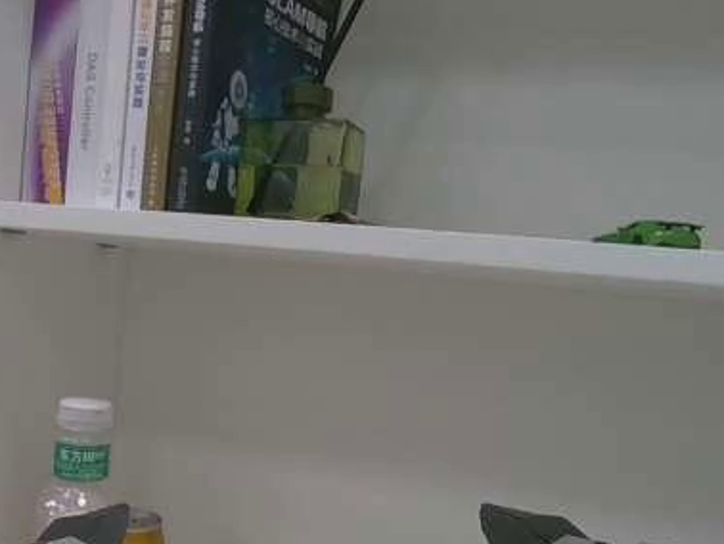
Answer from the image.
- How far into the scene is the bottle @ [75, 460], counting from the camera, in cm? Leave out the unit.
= 50.7
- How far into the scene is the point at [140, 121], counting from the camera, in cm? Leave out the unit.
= 54.8
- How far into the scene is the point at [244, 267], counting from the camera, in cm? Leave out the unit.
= 71.6
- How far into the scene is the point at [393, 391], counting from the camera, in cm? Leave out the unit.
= 67.9
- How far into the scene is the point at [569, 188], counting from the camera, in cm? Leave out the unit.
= 66.0
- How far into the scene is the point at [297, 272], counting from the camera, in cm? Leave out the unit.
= 70.5
